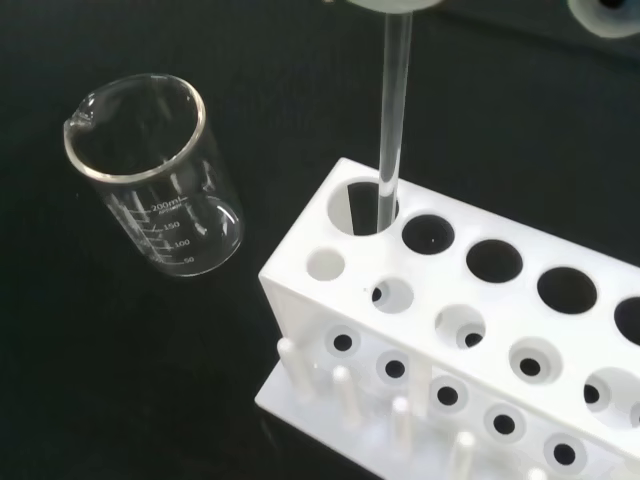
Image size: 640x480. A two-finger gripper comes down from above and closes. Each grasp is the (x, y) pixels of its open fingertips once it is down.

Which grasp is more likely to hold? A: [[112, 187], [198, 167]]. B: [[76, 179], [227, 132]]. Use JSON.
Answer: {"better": "B", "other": "too_narrow"}

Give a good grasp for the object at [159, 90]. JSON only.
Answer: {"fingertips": [[73, 199], [232, 125]]}

